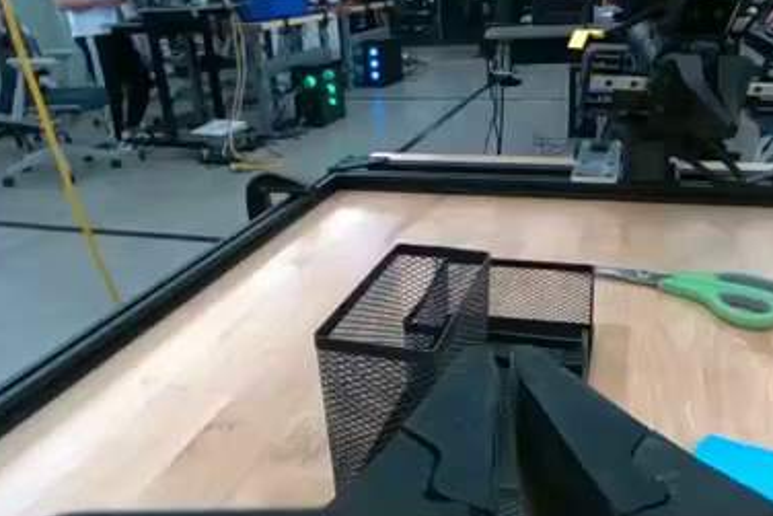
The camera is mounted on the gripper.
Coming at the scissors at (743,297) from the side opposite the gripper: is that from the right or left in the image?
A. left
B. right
B

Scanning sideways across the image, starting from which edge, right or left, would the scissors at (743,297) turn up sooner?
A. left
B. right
B

